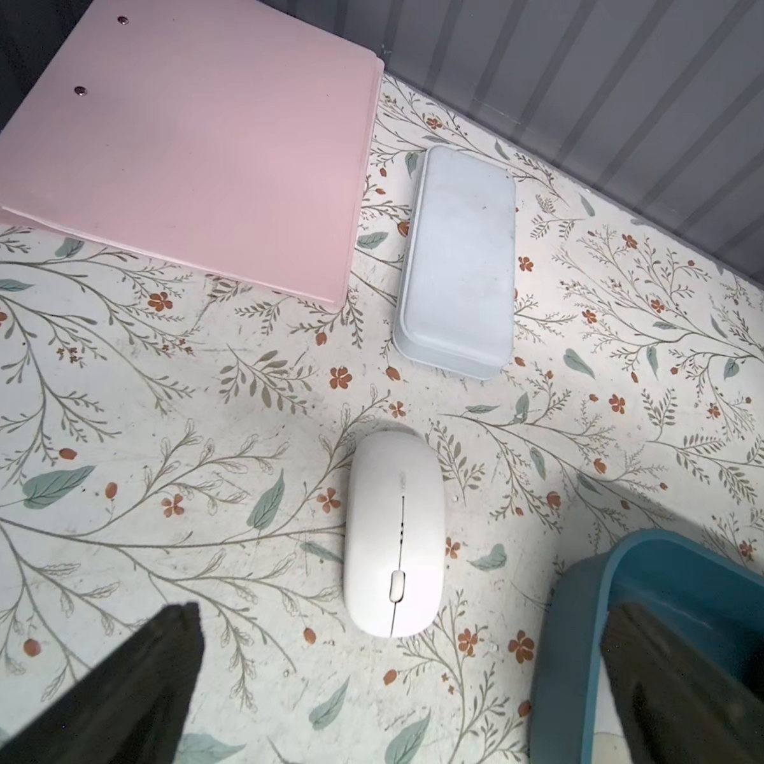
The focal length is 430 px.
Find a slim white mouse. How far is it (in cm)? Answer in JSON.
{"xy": [393, 536], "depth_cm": 24.0}
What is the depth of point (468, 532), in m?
0.283
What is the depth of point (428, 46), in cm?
45.9
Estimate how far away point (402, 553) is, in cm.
23.8
